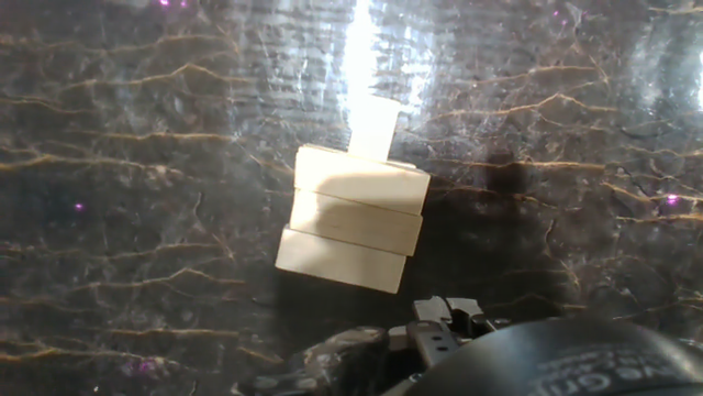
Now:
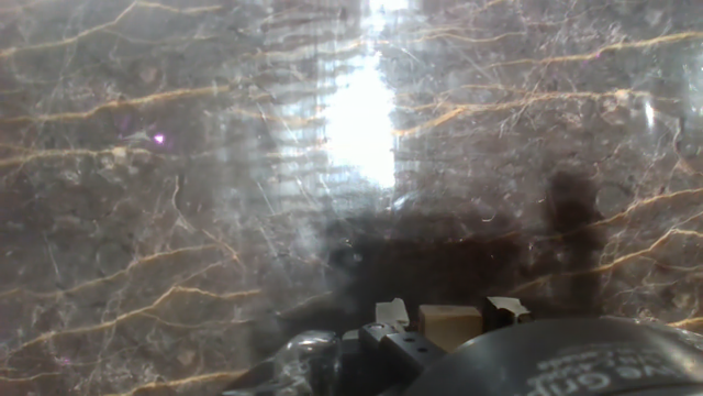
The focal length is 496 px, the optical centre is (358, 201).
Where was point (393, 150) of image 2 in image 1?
out of view
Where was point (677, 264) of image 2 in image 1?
[555, 120]
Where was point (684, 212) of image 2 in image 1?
[570, 83]
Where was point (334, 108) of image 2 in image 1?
out of view
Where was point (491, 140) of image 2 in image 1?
out of view
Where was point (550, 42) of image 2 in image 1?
out of view
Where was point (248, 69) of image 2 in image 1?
out of view
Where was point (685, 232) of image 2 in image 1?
[567, 97]
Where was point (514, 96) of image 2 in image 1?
out of view
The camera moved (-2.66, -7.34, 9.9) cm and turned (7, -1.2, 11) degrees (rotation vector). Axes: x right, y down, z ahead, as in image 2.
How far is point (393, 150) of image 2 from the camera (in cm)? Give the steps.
Same point in image 1: out of view, so can't triangulate
Depth by eye ≈ 25.5 cm
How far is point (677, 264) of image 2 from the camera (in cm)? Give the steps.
Same point in image 1: (555, 120)
Lens distortion: small
Corrected for the turn = (555, 120) rotated by (-7, 1.2, -11) degrees = (550, 144)
Parallax in x = 550 - 677 = -127 px
Pixels from centre = 550 - 358 = 192 px
Depth = (focal length * move right - pixels from centre * move ahead) / parallax = (496 * (-2.66) - 192 * 9.9) / (-127) = (-1319.36 - 1900.8) / (-127) = -3220.16 / (-127) = 25.4 cm
